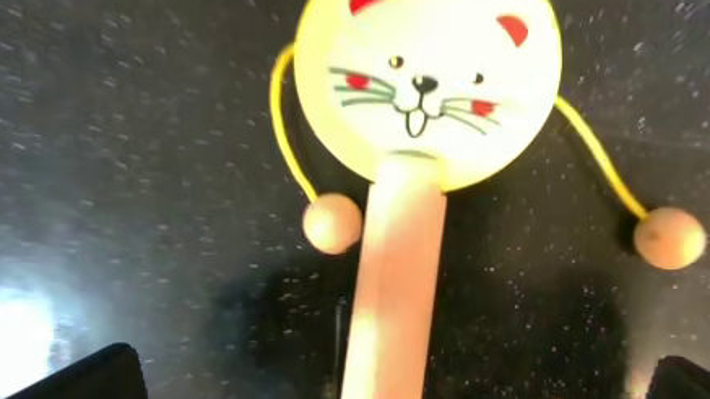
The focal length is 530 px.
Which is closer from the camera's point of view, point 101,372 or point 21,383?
point 101,372

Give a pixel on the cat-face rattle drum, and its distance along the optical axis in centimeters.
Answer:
(428,75), 9.5 centimeters

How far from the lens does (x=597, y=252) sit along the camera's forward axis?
105 millimetres

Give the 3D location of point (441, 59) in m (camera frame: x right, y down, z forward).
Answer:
(0.016, -0.025, 0.094)

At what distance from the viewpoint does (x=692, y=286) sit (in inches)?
4.04

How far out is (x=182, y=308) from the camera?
4.63 inches

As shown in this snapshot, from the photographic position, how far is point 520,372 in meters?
0.108

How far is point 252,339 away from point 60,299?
0.044 m

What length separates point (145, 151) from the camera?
117mm

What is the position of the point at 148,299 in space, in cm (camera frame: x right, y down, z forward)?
(-4.4, 2.2, 11.8)

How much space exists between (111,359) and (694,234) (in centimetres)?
10.5

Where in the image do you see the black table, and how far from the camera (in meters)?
(25, 78), 0.120 meters

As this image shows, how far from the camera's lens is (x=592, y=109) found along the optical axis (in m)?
0.104

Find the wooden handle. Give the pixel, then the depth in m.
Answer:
[385, 304], 0.095 m

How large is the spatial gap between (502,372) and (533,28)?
0.069 m

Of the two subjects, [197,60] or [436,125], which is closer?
[436,125]

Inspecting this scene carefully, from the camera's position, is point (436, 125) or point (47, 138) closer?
point (436, 125)

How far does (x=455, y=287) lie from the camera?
10.9 centimetres

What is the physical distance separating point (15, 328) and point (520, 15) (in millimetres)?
125

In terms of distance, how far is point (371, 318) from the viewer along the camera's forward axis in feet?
0.316
